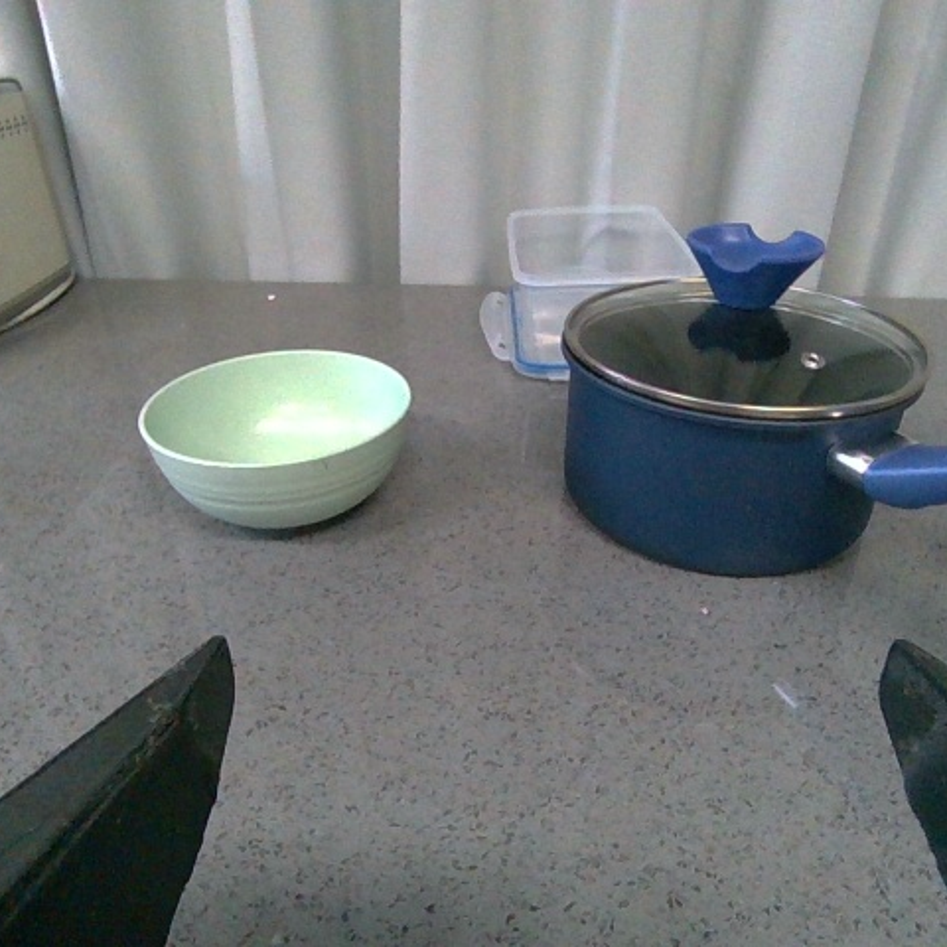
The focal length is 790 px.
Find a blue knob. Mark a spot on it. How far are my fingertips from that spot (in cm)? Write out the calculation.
Where the fingertips would meet: pixel (540, 659), depth ≈ 10.0 cm
Blue knob: pixel (750, 271), depth ≈ 33.9 cm
Forward = object depth - fingertip depth = 33.9 - 10.0 = 23.9 cm
Right of the fingertips ≈ 11.0 cm
Down from the fingertips ≈ -11.4 cm
Distance = √(forward² + right² + down²) = √(23.9² + 11.0² + (-11.4)²) = 28.7 cm
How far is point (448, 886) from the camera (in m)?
0.234
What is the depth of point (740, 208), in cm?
70.0
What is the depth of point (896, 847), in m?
0.245
